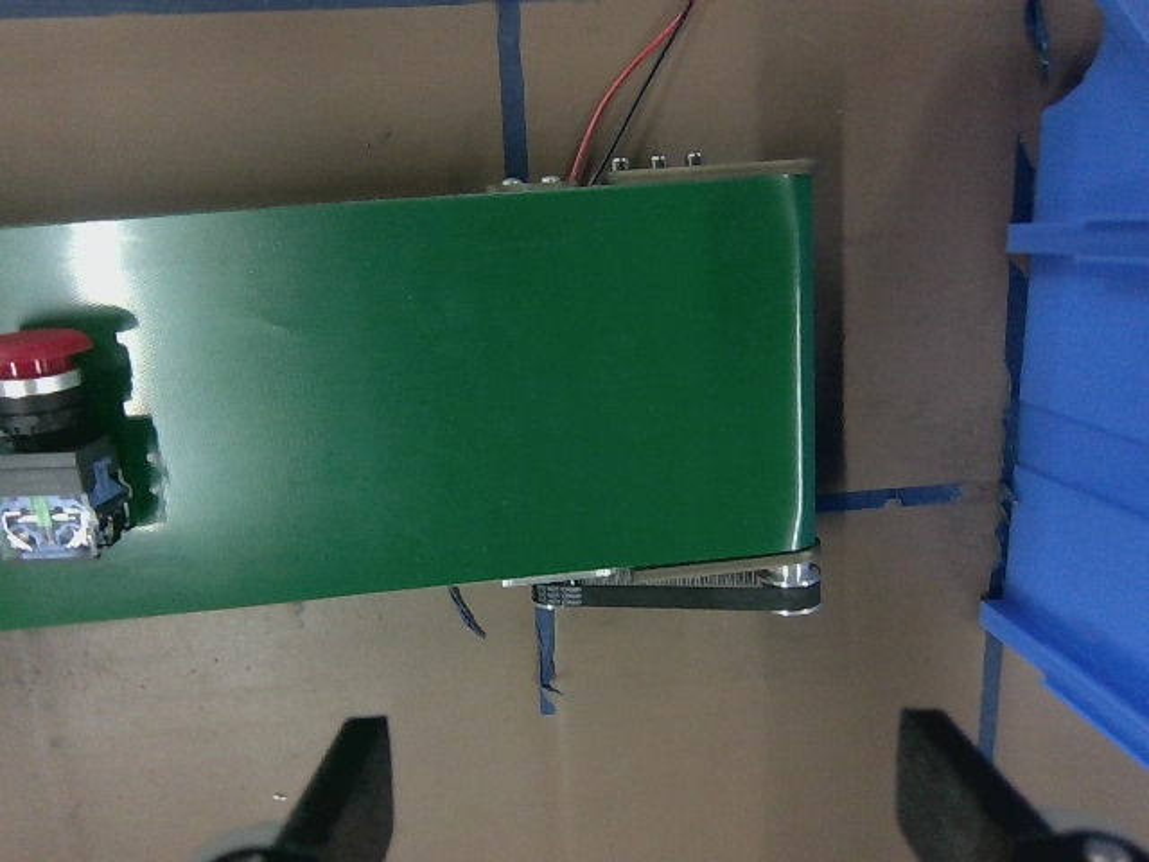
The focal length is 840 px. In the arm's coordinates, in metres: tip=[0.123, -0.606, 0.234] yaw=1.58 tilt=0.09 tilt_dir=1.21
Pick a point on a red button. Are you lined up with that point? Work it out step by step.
Red button: at (33, 351)
Where the gripper would land: (571, 513)
Gap right in the image ≈ -0.184 m
Gap up in the image ≈ 0.071 m
Image right, in the arm's axes = (cos(yaw), sin(yaw)) = (cos(1.58), sin(1.58)) = (-0.009, 1.000)
Image up, in the arm's axes = (-sin(yaw), cos(yaw)) = (-1.000, -0.009)
Move = gap right × image right + gap up × image up = -0.184 × (-0.009, 1.000) + 0.071 × (-1.000, -0.009) = (-0.069, -0.185) m
Goal = tip + move = (0.123, -0.606) + (-0.069, -0.185) = (0.054, -0.791) m
Distance to move = √((-0.069)² + (-0.185)²) = 0.197 m
Lined up (within 0.02 m)? 0.197 ≥ 0.02, so no
